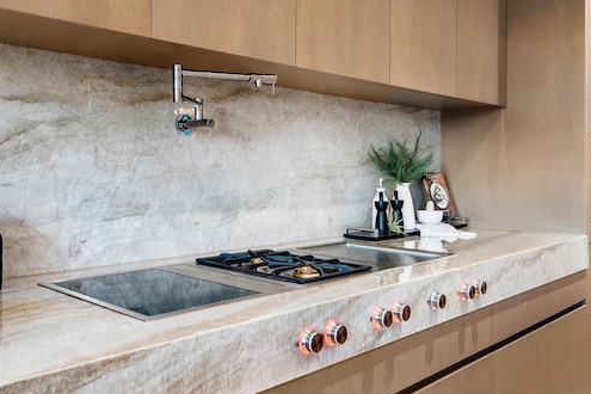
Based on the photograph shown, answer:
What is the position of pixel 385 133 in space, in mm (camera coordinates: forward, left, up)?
(2631, -421, 303)

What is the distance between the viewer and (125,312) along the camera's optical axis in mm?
1085

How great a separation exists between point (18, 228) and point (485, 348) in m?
1.49

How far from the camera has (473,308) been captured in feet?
5.83

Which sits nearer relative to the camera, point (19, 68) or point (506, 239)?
point (19, 68)

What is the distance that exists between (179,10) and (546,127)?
1991 mm

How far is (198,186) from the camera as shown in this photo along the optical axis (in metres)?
1.83

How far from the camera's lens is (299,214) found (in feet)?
7.26

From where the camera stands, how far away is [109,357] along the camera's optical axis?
33.5 inches

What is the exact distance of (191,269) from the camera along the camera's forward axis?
1.58 meters

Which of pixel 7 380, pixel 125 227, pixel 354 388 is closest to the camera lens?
pixel 7 380

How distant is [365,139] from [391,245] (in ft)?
1.97

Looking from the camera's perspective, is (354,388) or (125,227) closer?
(354,388)

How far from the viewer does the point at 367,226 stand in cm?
254

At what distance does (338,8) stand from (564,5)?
1.44m

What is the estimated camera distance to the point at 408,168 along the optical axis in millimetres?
2552

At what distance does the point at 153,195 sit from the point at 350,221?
3.36ft

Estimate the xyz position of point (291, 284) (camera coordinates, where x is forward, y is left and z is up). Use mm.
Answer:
(1381, 10, -216)

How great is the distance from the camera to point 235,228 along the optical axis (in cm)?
196

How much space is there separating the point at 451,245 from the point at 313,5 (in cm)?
109

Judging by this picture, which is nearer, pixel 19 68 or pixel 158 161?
pixel 19 68

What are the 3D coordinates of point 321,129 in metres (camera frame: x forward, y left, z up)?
(2.29, -0.11, 0.28)

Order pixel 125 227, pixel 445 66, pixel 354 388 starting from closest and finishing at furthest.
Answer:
pixel 354 388 < pixel 125 227 < pixel 445 66
